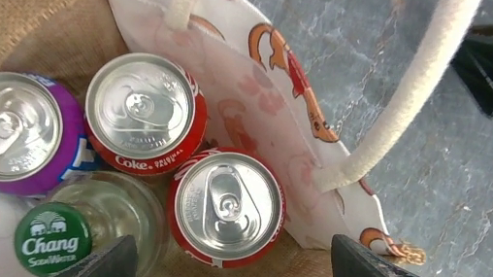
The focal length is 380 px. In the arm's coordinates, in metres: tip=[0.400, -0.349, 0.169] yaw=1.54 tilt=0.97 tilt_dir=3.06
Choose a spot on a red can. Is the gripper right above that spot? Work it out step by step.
Red can: at (224, 206)
Where the gripper would land: (227, 238)
Error right in the image ≈ -0.001 m
Error up in the image ≈ 0.016 m
Image right, in the arm's axes = (cos(yaw), sin(yaw)) = (cos(1.54), sin(1.54)) = (0.031, 1.000)
Image up, in the arm's axes = (-sin(yaw), cos(yaw)) = (-1.000, 0.031)
Move = error right * image right + error up * image up = -0.001 * (0.031, 1.000) + 0.016 * (-1.000, 0.031) = (-0.016, -0.001) m
New position = tip + move = (0.400, -0.349) + (-0.016, -0.001) = (0.384, -0.350) m
Length of the move = sqrt((-0.016)^2 + (-0.001)^2) = 0.016 m
Lined up (within 0.02 m)? 0.016 < 0.02, so yes
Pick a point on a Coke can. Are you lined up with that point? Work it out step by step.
Coke can: at (144, 106)
Where the gripper would land: (227, 238)
Error right in the image ≈ -0.041 m
Error up in the image ≈ 0.066 m
Image right, in the arm's axes = (cos(yaw), sin(yaw)) = (cos(1.54), sin(1.54)) = (0.031, 1.000)
Image up, in the arm's axes = (-sin(yaw), cos(yaw)) = (-1.000, 0.031)
Move = error right * image right + error up * image up = -0.041 * (0.031, 1.000) + 0.066 * (-1.000, 0.031) = (-0.067, -0.039) m
New position = tip + move = (0.400, -0.349) + (-0.067, -0.039) = (0.333, -0.388) m
Length of the move = sqrt((-0.067)^2 + (-0.039)^2) = 0.078 m
Lined up (within 0.02 m)? 0.078 >= 0.02, so no
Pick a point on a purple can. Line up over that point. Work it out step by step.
Purple can: at (9, 125)
Where the gripper would land: (227, 238)
Error right in the image ≈ -0.106 m
Error up in the image ≈ 0.056 m
Image right, in the arm's axes = (cos(yaw), sin(yaw)) = (cos(1.54), sin(1.54)) = (0.031, 1.000)
Image up, in the arm's axes = (-sin(yaw), cos(yaw)) = (-1.000, 0.031)
Move = error right * image right + error up * image up = -0.106 * (0.031, 1.000) + 0.056 * (-1.000, 0.031) = (-0.059, -0.104) m
New position = tip + move = (0.400, -0.349) + (-0.059, -0.104) = (0.341, -0.453) m
Length of the move = sqrt((-0.059)^2 + (-0.104)^2) = 0.120 m
Lined up already (within 0.02 m)? 0.120 >= 0.02, so no
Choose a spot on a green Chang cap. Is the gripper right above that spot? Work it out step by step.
Green Chang cap: at (52, 238)
Where the gripper would land: (227, 238)
Error right in the image ≈ -0.063 m
Error up in the image ≈ 0.002 m
Image right, in the arm's axes = (cos(yaw), sin(yaw)) = (cos(1.54), sin(1.54)) = (0.031, 1.000)
Image up, in the arm's axes = (-sin(yaw), cos(yaw)) = (-1.000, 0.031)
Move = error right * image right + error up * image up = -0.063 * (0.031, 1.000) + 0.002 * (-1.000, 0.031) = (-0.004, -0.063) m
New position = tip + move = (0.400, -0.349) + (-0.004, -0.063) = (0.396, -0.412) m
Length of the move = sqrt((-0.004)^2 + (-0.063)^2) = 0.063 m
Lined up (within 0.02 m)? 0.063 >= 0.02, so no
